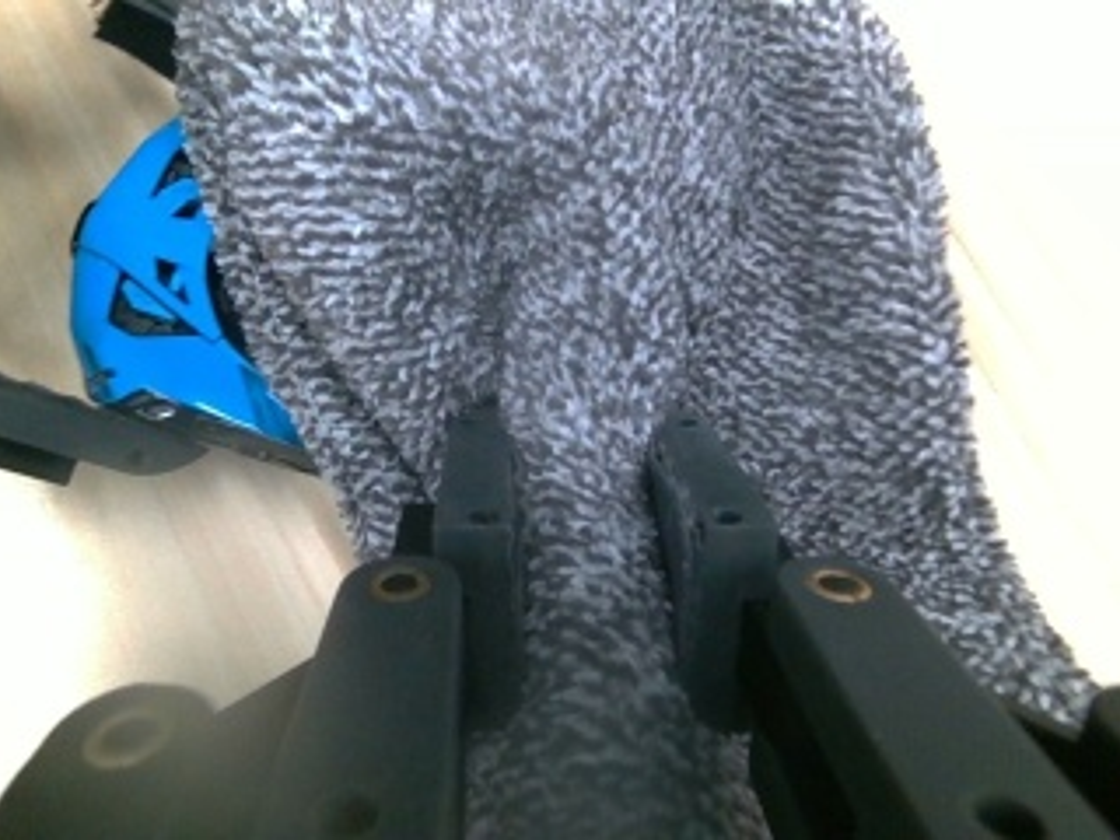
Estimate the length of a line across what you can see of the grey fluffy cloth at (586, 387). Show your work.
Physical size ~ 8.7 cm
Endpoints: (320, 466), (951, 281)
Apparent size = sqrt((951 - 320)**2 + (466 - 281)**2) = 658 px
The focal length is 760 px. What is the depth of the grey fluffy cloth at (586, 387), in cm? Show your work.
Depth = focal length * physical size / apparent size = 760 * 8.7 / 658 = 10.0 cm
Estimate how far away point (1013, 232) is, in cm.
15.8
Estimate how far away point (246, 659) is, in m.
0.144
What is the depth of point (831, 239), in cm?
10.7
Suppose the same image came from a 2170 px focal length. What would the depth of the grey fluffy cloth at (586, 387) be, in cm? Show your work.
Depth = focal length * physical size / apparent size = 2170 * 8.7 / 658 = 28.7 cm
